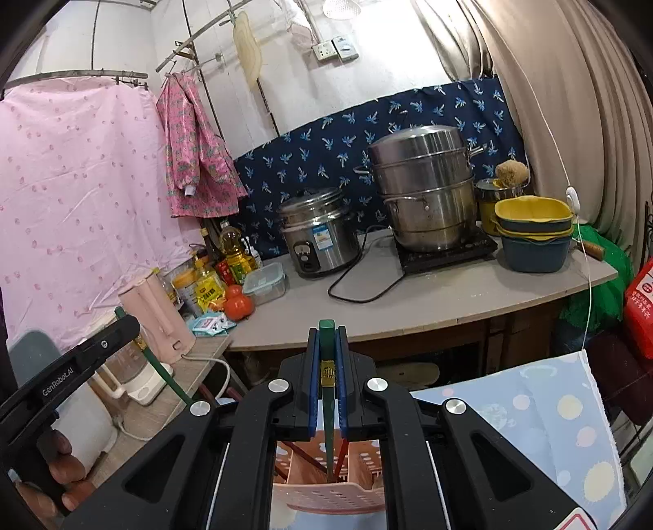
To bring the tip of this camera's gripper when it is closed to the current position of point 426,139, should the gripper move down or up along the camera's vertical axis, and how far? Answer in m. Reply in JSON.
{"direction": "up", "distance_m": 0.348}

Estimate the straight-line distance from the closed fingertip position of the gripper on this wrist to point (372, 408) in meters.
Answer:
0.064

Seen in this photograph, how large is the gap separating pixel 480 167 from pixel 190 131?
44.59 inches

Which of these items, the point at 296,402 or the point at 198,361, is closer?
the point at 296,402

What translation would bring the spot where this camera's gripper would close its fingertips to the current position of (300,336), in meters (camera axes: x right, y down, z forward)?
(-0.066, 0.111, 0.453)

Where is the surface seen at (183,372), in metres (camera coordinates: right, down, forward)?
(-0.365, 0.246, 0.526)

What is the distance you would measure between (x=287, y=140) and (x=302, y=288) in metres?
0.592

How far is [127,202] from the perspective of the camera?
711mm

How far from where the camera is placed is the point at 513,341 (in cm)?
58.4

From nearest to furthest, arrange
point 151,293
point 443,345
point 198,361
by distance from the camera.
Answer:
point 151,293 → point 198,361 → point 443,345

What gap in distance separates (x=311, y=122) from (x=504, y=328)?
0.975 m

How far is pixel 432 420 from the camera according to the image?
0.196ft

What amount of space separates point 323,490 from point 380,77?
4.005 ft

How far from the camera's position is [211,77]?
0.890 m

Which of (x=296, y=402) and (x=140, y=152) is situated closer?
(x=296, y=402)

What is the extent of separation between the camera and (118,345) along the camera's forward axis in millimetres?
128

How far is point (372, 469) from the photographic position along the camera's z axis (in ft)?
0.809

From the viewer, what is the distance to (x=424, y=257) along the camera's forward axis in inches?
25.30

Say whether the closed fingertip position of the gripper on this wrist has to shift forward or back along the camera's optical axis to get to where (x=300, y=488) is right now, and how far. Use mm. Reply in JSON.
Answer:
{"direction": "forward", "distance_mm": 37}

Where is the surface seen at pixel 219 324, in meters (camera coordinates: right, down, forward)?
(-0.321, 0.149, 0.692)

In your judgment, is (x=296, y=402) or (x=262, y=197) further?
(x=262, y=197)

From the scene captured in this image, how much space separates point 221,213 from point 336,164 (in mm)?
538

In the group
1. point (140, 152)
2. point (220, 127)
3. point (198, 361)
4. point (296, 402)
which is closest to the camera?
point (296, 402)

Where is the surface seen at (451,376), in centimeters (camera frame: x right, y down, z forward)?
(48.2, 39.9, 84.6)

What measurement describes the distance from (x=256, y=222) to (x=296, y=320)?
65.8cm

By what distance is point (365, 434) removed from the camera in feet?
0.197

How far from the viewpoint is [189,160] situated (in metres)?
0.809
